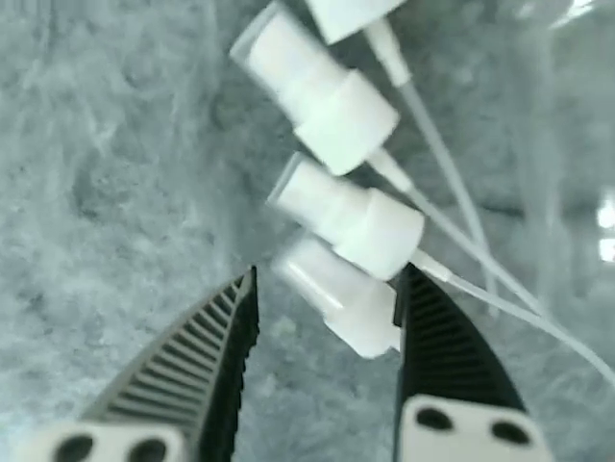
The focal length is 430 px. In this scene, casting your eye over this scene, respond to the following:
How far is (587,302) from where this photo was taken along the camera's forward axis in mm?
146

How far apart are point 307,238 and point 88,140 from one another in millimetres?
68

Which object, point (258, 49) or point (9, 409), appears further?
point (9, 409)

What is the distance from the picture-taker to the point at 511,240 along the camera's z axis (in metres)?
0.14

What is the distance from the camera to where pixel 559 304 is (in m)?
0.15

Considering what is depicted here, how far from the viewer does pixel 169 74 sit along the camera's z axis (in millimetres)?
119

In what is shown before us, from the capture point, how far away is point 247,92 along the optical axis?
0.12m

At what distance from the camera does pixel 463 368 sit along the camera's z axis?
8.8 centimetres

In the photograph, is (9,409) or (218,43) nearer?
(218,43)

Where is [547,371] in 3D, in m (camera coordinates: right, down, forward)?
(0.086, 0.049, 0.156)

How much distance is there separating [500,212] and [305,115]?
69mm

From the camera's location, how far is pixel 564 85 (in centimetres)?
12.1

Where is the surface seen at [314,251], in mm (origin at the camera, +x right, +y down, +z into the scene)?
(2, 5, 124)

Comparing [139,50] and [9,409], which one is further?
[9,409]

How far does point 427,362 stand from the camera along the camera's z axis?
9.0 centimetres

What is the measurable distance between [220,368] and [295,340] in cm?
6.1

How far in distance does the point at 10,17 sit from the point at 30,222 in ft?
0.19

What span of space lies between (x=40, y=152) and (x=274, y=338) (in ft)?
0.30

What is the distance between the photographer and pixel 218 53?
0.12 metres

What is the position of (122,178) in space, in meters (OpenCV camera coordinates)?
(-0.054, -0.016, 0.128)

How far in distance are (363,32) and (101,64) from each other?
0.234 ft
